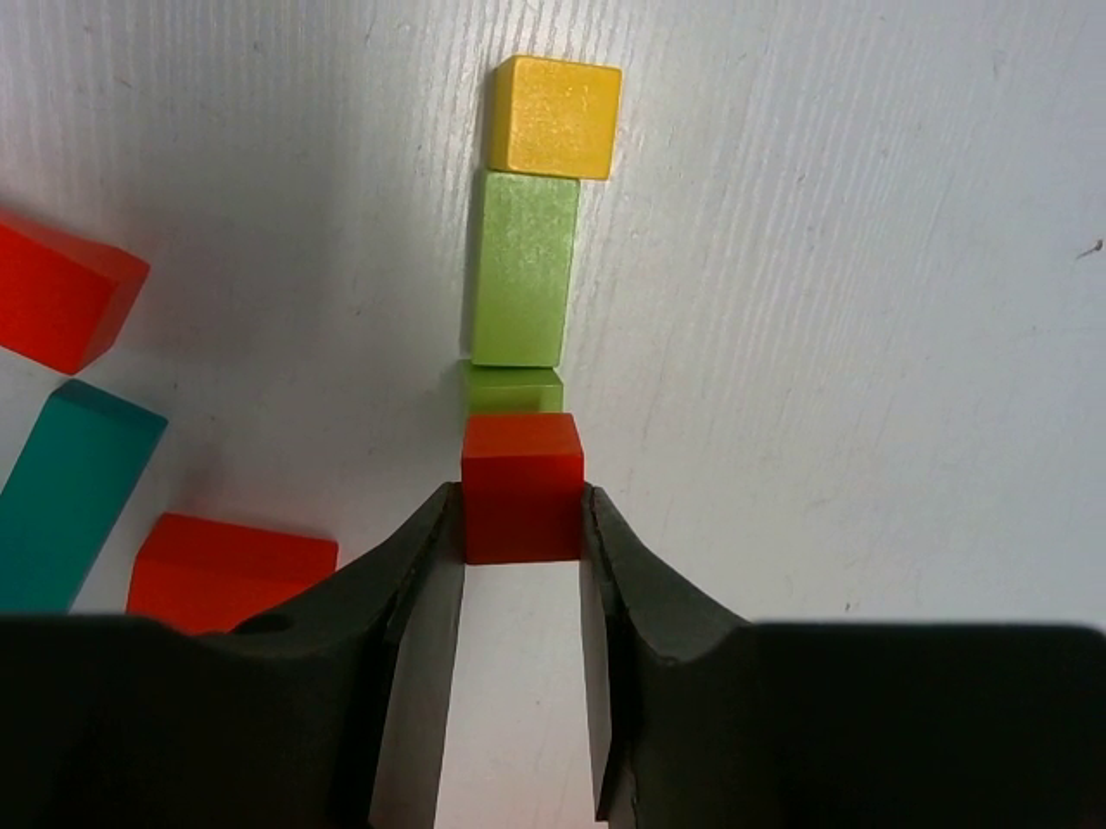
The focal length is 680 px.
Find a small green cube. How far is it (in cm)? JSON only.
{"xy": [514, 387], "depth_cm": 17.5}
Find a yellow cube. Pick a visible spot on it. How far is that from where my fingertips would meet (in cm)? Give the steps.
Where the fingertips would meet: at (524, 500), depth ≈ 14.9 cm
Yellow cube: at (553, 116), depth ≈ 15.2 cm
Ahead = object depth - fingertip depth = 15.2 - 14.9 = 0.3 cm
Right of the fingertips ≈ 0.6 cm
Down from the fingertips ≈ -8.6 cm
Straight-line distance = sqrt(ahead^2 + right^2 + down^2) = sqrt(0.3^2 + 0.6^2 + (-8.6)^2) = 8.6 cm
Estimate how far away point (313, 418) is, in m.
0.190
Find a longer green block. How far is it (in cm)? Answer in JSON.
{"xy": [522, 265], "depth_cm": 17.5}
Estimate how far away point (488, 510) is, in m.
0.146
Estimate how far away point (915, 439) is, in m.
0.238
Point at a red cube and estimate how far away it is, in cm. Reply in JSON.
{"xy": [519, 487], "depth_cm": 14.5}
